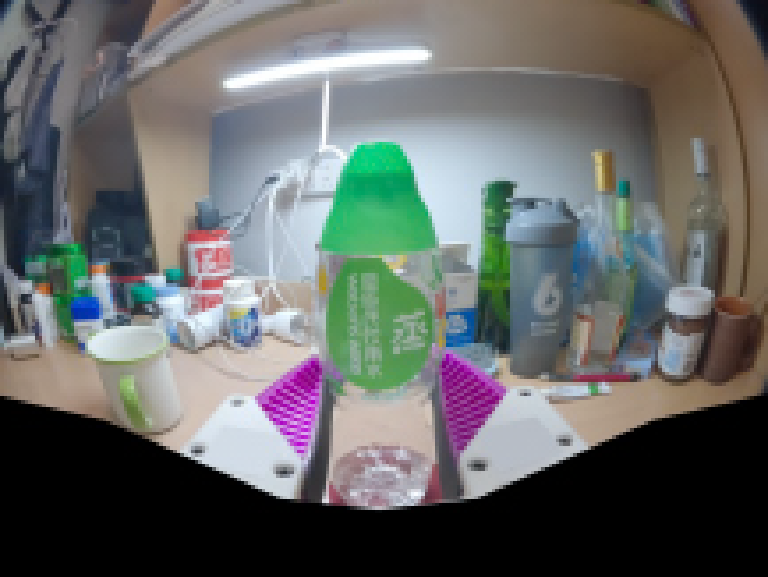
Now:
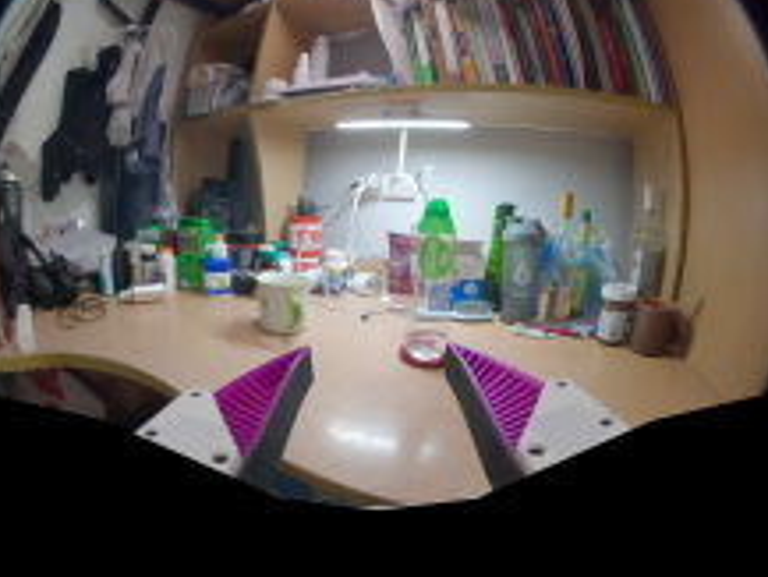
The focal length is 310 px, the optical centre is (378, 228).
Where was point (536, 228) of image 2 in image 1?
[563, 214]
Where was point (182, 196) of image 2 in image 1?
[81, 216]
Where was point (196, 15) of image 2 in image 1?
[107, 5]
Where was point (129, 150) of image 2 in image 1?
[18, 164]
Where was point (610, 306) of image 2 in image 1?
[684, 326]
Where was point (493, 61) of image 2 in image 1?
out of view
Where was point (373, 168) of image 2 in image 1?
[296, 154]
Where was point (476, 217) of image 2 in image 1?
[448, 210]
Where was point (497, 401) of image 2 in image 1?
on the gripper
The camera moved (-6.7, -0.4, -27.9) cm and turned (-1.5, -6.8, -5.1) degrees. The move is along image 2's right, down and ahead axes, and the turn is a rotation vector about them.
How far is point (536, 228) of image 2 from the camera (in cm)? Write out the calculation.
In image 1: (563, 214)
Lens distortion: too large to triangulate
Estimated depth ≈ 55.7 cm
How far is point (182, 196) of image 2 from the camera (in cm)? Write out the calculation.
In image 1: (81, 216)
Lens distortion: too large to triangulate
Estimated depth ≈ 87.7 cm
